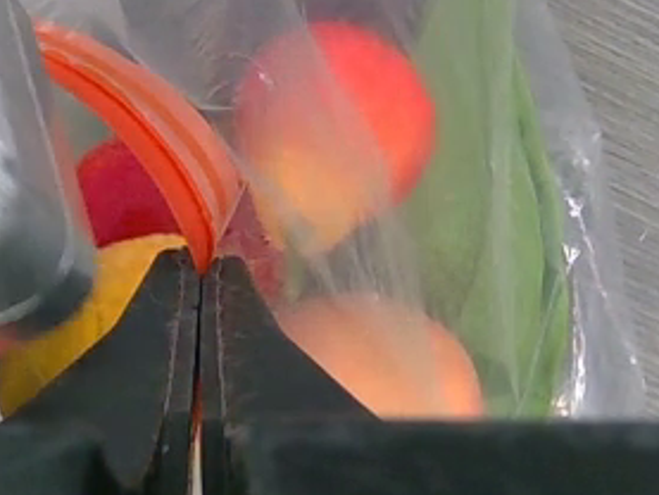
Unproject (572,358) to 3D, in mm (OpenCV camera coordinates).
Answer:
(87, 39, 356)

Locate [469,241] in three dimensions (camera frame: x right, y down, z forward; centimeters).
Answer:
(4.9, -0.3, 34.3)

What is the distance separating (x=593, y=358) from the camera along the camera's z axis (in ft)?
1.18

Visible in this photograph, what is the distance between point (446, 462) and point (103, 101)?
0.380 ft

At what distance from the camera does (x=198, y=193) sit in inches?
5.25

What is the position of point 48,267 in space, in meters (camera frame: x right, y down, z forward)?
(-0.028, 0.002, 0.093)

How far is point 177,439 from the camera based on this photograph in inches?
3.35

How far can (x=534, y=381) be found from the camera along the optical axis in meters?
0.34

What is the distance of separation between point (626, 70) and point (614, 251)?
0.07 metres

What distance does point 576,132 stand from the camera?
36.6 cm

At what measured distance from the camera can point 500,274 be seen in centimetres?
34.4

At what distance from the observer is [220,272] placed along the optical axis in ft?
0.44

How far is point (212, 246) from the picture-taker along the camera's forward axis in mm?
134

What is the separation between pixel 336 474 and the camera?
35 mm
